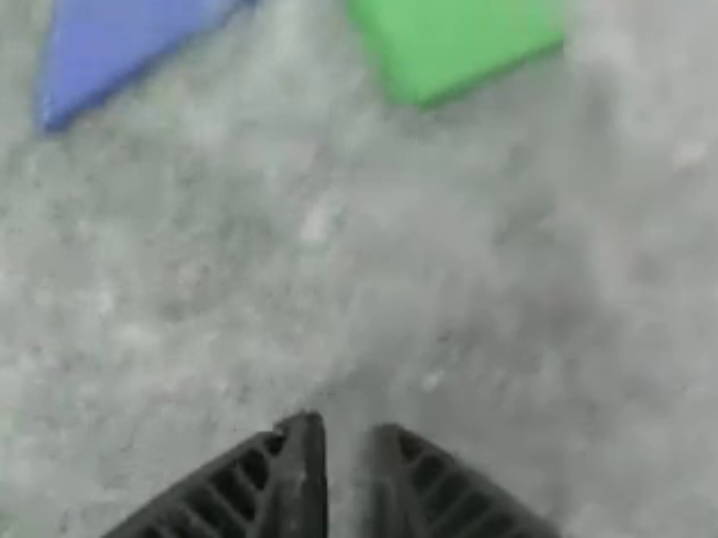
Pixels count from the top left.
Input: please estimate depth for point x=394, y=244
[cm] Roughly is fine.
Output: 19
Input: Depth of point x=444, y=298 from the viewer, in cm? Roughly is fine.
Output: 19
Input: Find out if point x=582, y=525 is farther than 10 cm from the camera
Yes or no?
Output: yes
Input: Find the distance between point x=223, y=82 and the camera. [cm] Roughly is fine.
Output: 19
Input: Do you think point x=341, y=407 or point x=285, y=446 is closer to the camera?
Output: point x=285, y=446
